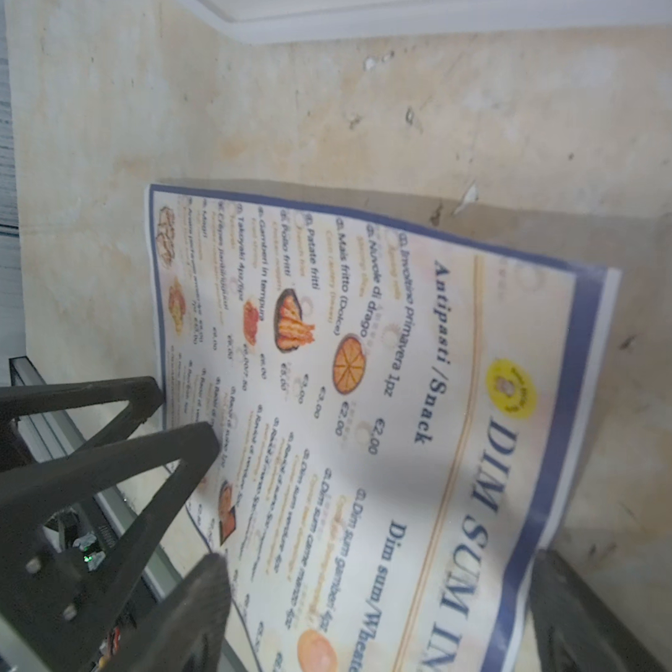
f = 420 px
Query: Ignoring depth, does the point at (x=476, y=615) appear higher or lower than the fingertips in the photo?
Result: Lower.
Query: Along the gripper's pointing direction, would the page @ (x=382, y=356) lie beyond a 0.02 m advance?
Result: Yes.
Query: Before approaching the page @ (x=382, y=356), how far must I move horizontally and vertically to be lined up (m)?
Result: 0.001 m left and 0.028 m up.
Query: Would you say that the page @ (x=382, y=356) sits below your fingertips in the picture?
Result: No.
